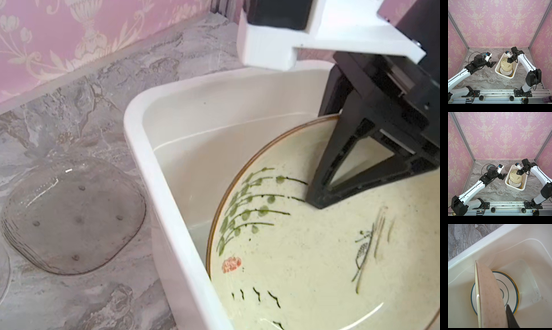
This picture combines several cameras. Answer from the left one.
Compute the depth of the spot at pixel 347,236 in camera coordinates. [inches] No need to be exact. Around 11in.
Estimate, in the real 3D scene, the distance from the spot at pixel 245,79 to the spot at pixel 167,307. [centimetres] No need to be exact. Around 22cm.
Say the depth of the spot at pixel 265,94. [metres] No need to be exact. It's roughly 0.37m from the lens.
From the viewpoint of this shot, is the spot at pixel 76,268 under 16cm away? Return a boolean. False
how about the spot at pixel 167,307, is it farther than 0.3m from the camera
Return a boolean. True
